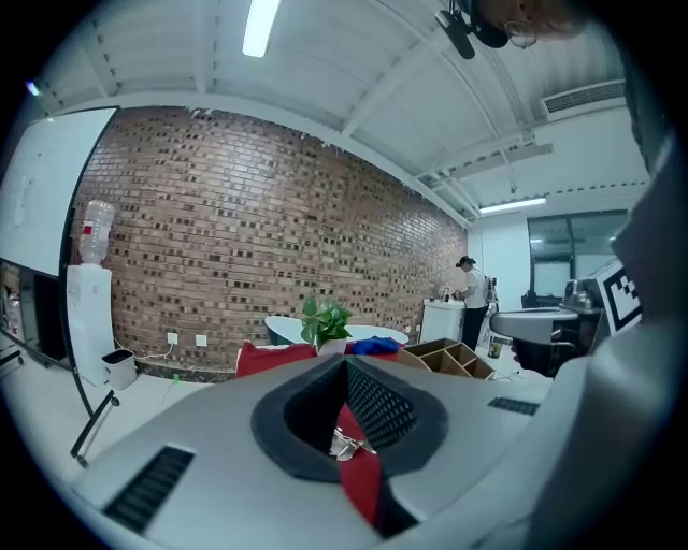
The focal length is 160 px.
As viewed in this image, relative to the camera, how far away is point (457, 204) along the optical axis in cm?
331.9

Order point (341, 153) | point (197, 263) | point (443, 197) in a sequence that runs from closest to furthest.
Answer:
point (197, 263)
point (341, 153)
point (443, 197)

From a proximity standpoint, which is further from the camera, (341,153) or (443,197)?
(443,197)

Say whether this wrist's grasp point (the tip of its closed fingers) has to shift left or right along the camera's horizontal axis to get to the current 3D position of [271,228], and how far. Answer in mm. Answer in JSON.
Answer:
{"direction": "left", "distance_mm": 644}

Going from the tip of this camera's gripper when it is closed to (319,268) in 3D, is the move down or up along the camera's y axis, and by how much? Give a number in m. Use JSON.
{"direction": "up", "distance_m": 0.090}

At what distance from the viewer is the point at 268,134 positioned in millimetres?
1278

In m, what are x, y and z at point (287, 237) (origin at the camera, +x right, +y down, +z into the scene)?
(-0.507, -0.307, 1.416)

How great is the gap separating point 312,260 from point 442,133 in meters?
2.399

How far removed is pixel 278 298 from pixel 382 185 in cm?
189.4

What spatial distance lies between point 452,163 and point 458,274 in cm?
238.9

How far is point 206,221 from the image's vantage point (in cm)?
107.3

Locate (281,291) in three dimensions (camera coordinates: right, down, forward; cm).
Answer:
(-55.7, 17.8, 139.5)

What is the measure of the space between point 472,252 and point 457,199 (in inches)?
55.23

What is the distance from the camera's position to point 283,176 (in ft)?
4.531

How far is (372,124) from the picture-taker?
1.695 meters

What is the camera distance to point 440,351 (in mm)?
327

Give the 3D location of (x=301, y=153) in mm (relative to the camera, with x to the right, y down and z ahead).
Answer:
(-442, -1250, 1464)

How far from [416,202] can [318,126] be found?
1824mm

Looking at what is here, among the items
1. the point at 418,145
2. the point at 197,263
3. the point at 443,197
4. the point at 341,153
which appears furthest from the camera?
the point at 443,197

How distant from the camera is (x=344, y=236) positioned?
171.9 cm

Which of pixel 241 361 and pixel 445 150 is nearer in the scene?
pixel 241 361

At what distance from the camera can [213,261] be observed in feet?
3.644

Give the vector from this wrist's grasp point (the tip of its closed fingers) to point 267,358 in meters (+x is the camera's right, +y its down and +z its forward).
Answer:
(-0.233, 0.202, 0.311)

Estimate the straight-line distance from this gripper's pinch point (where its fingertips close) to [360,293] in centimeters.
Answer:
174.8

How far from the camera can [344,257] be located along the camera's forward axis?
67.73 inches

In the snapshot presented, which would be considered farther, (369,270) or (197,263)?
(369,270)

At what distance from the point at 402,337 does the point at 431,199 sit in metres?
2.452
